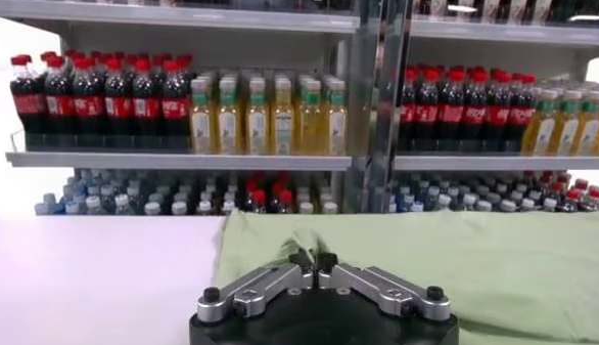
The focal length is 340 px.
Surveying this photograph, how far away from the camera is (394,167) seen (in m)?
0.870

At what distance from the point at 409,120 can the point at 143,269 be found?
82.2cm

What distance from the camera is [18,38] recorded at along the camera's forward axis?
1279 mm

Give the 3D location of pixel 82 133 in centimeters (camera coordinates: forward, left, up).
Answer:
(86.0, 56.6, 10.1)

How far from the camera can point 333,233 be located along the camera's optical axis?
0.361 metres

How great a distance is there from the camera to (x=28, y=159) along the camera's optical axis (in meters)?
0.839

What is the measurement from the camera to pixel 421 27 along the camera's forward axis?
863 millimetres

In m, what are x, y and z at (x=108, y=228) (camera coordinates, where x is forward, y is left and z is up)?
(0.342, 0.198, -0.058)

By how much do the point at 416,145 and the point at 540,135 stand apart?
1.216 ft

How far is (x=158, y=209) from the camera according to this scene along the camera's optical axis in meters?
0.940

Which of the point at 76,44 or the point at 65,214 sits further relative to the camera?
the point at 76,44

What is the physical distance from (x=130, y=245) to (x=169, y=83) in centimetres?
62.6

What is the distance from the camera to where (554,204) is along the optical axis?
3.457 ft

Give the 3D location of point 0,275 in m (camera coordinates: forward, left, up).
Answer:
(0.263, 0.242, -0.083)

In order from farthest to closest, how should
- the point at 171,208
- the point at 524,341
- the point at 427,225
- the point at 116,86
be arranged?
the point at 171,208 > the point at 116,86 > the point at 427,225 > the point at 524,341

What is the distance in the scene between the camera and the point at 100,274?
27.2 cm

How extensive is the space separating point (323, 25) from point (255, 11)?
0.172 meters

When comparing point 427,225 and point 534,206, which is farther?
point 534,206

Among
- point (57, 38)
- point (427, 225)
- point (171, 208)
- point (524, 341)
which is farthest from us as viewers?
point (57, 38)

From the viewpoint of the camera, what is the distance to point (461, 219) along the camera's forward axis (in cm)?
40.8

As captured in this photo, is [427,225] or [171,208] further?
[171,208]

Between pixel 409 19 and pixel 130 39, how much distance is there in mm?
869

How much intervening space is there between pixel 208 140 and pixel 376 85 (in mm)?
450
